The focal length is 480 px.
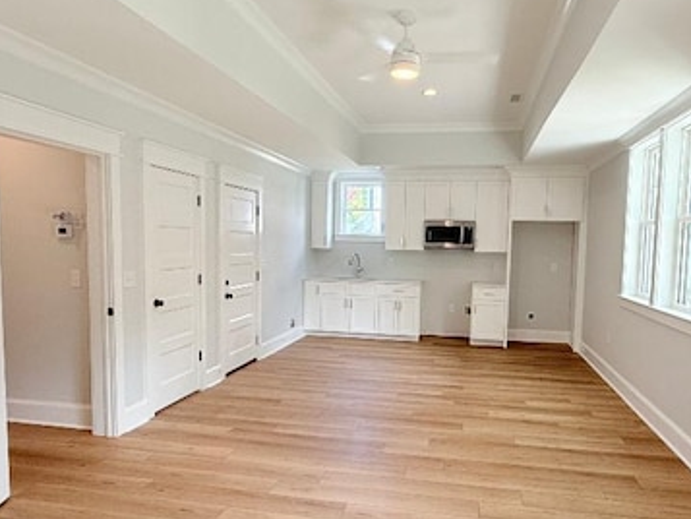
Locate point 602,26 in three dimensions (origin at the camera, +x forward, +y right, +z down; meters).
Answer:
(2.22, 1.23, -1.09)

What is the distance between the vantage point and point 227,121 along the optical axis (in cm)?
425

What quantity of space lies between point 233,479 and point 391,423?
1.35m

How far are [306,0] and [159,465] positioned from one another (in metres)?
3.03

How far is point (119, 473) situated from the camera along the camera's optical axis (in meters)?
2.98

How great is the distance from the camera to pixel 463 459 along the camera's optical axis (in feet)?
10.0

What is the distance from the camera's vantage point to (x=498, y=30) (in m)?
3.35

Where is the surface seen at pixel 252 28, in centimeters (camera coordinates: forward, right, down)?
(334, -59, -152)

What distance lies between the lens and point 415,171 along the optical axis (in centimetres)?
680

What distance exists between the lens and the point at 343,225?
7643mm

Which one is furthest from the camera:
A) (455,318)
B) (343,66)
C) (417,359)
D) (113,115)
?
(455,318)

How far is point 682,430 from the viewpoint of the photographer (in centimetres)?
302

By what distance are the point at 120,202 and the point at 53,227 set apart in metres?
0.60

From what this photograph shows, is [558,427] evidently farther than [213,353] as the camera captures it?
No

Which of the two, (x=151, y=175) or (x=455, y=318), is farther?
(x=455, y=318)

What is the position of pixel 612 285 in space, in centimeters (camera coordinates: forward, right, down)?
(493, 290, 29)

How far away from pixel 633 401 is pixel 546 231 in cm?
324

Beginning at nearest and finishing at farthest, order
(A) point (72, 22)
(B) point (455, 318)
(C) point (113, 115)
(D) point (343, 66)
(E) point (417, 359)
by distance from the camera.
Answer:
(A) point (72, 22) → (C) point (113, 115) → (D) point (343, 66) → (E) point (417, 359) → (B) point (455, 318)

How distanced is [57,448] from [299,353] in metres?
3.11

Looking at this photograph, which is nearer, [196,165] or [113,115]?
[113,115]

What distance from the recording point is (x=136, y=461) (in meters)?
3.13

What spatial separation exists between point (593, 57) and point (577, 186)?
395 cm

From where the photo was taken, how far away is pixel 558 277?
264 inches
